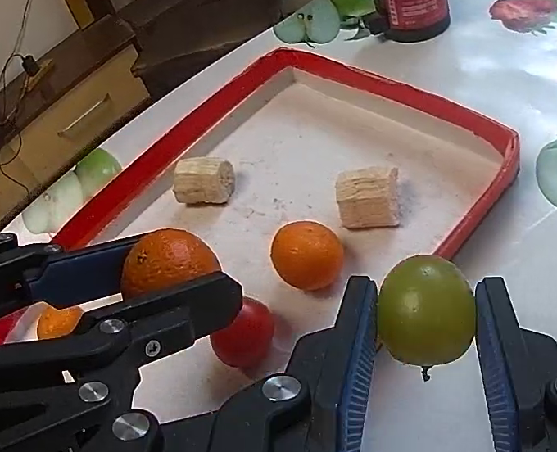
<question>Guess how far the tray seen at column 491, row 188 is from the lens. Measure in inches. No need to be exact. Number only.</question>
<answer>9</answer>
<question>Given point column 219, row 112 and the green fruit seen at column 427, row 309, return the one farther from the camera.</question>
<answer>point column 219, row 112</answer>
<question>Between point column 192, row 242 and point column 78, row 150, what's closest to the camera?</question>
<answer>point column 192, row 242</answer>
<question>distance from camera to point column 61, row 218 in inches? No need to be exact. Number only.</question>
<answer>14</answer>
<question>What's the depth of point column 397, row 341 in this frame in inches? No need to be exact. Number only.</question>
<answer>4</answer>
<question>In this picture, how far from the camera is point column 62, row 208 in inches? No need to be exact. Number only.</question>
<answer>14</answer>
